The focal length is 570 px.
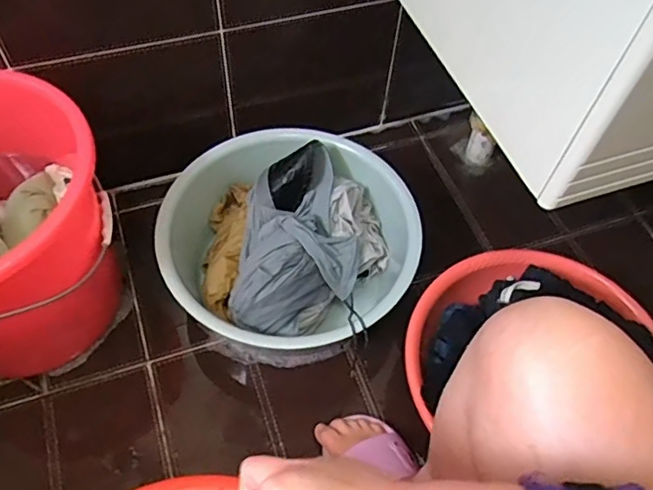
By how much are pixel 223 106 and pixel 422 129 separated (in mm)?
445

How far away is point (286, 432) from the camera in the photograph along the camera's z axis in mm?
1126

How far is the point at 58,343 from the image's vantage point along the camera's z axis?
0.865 metres

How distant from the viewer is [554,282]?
0.781 meters

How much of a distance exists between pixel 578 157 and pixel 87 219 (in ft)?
1.982

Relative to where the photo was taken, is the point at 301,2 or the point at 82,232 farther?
the point at 301,2

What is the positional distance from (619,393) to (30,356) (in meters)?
0.792

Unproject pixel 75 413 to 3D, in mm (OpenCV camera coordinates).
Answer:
(-467, 314, 1059)

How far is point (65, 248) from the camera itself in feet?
2.498

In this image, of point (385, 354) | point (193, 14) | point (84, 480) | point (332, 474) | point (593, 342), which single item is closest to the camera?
point (332, 474)

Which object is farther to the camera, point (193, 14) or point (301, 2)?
point (301, 2)

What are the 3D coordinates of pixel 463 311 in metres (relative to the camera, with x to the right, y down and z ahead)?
(0.195, 0.095, 0.820)

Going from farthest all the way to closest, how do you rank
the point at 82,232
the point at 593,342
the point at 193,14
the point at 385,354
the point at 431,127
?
the point at 431,127 > the point at 385,354 > the point at 193,14 > the point at 82,232 > the point at 593,342

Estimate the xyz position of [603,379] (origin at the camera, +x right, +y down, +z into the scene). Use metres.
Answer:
(0.183, 0.089, 0.381)

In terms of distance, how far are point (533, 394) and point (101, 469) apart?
0.946 metres

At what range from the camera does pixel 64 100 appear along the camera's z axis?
2.416ft

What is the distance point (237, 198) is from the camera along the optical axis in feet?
3.092

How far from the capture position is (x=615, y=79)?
49.2 cm

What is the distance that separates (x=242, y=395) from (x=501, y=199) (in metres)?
0.620

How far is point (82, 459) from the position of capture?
1.067 metres

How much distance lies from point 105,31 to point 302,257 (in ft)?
1.473

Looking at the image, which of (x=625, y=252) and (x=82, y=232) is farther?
(x=625, y=252)

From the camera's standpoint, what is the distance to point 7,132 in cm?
80.2
